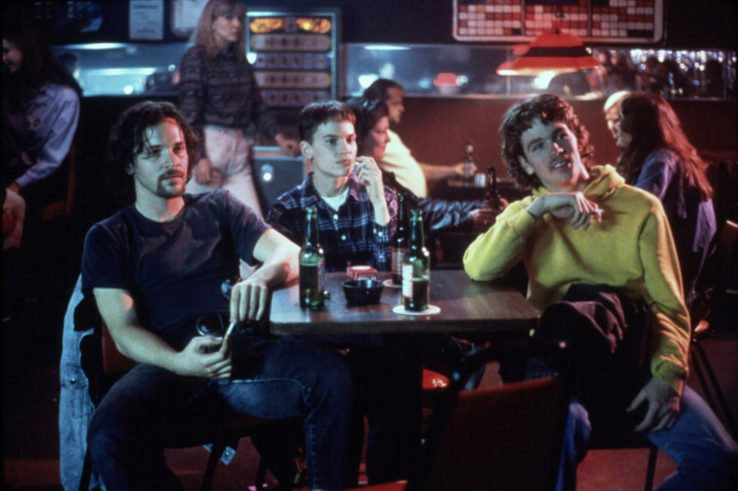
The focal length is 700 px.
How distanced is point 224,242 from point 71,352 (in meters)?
0.58

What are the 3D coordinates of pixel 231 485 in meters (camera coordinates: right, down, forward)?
(-0.51, 0.89, 2.59)

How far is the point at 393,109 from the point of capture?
5504 millimetres

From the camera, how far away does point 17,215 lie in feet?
13.5

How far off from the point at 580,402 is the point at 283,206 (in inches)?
49.8

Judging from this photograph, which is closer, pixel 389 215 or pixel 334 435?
pixel 334 435

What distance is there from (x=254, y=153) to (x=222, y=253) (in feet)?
10.1

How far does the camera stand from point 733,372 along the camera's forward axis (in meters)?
3.71

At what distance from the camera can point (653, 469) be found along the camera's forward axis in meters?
2.29

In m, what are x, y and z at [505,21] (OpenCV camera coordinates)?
(1.16, -1.91, 5.93)

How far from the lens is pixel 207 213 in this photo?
7.57 feet

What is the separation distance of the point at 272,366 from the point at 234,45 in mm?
3791

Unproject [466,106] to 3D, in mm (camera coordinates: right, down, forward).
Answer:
(885, -1262, 6328)

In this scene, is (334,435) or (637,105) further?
(637,105)

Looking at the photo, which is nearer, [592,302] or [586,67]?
[592,302]

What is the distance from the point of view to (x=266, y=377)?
1.97 m

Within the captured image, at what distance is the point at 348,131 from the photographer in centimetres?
266

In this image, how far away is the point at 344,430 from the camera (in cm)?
184

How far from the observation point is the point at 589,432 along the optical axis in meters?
1.81

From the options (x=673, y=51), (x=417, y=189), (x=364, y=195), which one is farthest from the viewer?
(x=673, y=51)

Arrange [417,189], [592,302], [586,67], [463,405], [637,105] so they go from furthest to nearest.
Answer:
[417,189] → [586,67] → [637,105] → [592,302] → [463,405]

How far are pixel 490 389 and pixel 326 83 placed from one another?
474 centimetres

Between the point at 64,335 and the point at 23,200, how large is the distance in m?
2.51
